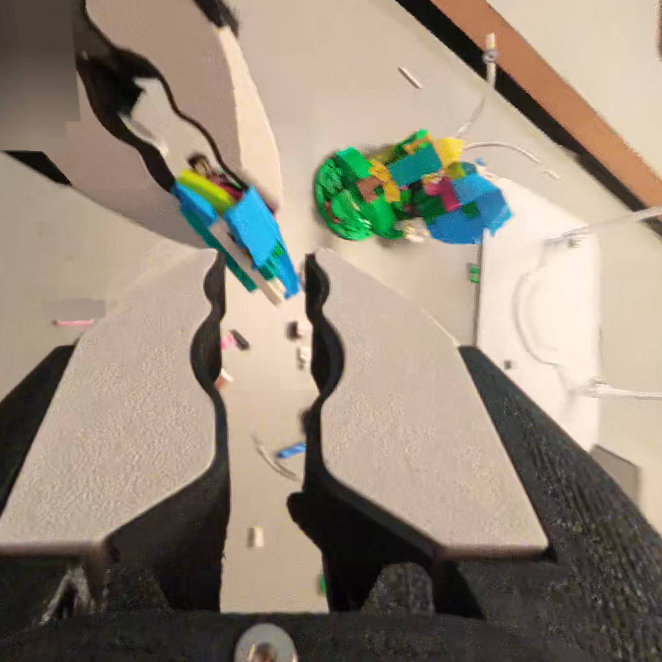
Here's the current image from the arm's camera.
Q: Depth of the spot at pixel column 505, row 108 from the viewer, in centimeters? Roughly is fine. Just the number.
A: 50
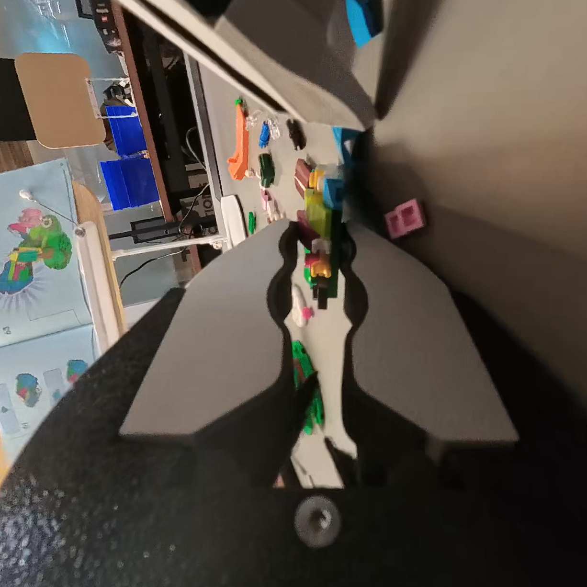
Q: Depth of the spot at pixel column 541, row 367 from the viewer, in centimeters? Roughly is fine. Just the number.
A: 8
